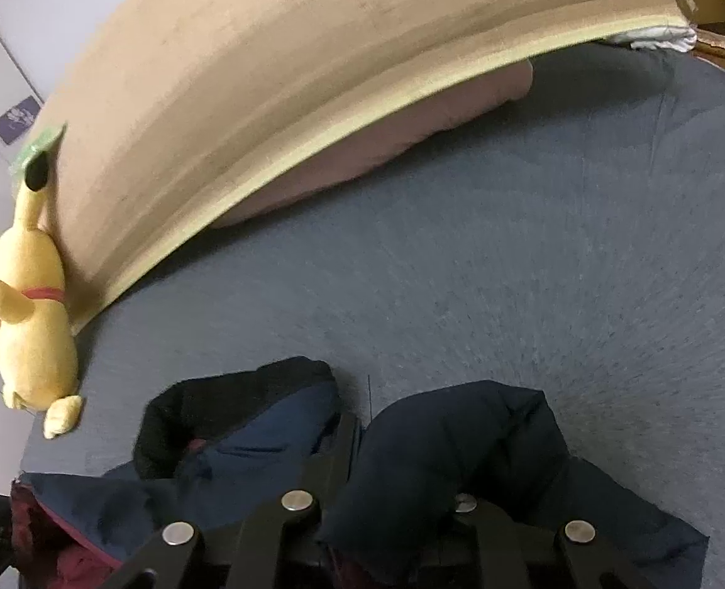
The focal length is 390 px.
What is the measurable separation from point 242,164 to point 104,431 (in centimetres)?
33.4

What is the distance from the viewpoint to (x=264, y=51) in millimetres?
288

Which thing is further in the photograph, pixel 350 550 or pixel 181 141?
pixel 181 141

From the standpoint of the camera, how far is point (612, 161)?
310 mm

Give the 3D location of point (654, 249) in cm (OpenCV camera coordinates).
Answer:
(21.6, -3.8, 23.0)

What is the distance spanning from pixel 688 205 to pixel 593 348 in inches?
6.93

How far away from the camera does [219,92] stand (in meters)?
0.314

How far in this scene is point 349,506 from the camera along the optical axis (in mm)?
73

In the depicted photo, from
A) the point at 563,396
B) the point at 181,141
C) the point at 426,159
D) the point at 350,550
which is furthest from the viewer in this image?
the point at 426,159

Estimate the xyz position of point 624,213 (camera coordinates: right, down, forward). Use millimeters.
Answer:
(213, -71, 264)

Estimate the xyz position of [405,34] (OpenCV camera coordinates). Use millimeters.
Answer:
(33, -214, 267)

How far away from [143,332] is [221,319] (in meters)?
0.154

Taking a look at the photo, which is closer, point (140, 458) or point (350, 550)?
point (350, 550)

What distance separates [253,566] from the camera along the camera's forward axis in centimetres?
5.7

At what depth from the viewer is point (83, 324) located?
57.7cm

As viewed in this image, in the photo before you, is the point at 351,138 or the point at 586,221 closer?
the point at 586,221

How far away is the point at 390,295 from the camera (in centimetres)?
31.2

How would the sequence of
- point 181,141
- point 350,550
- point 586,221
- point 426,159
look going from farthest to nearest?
1. point 426,159
2. point 181,141
3. point 586,221
4. point 350,550

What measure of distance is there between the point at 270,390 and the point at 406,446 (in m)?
0.201

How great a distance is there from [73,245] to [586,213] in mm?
640

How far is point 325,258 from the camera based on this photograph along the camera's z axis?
1.258ft

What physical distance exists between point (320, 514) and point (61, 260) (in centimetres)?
64.2

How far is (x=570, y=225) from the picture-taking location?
0.922 ft
